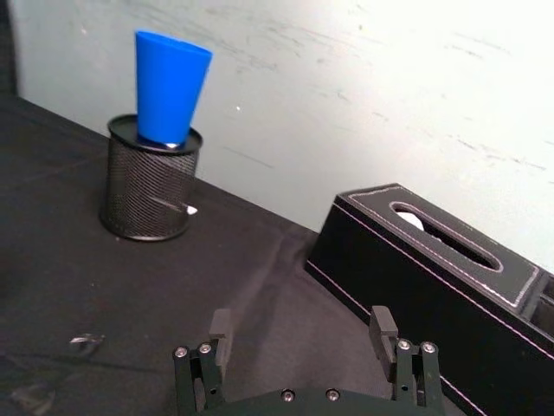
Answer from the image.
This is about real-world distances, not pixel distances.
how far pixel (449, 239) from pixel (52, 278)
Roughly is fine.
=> 35 centimeters
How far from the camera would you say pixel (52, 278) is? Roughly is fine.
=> 26 centimeters
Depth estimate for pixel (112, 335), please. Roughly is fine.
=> 23 centimeters
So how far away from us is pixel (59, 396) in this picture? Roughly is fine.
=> 19 centimeters
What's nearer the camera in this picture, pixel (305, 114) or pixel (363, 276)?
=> pixel (363, 276)
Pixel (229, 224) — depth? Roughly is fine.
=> 40 centimeters
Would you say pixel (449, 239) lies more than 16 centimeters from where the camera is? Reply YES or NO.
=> YES
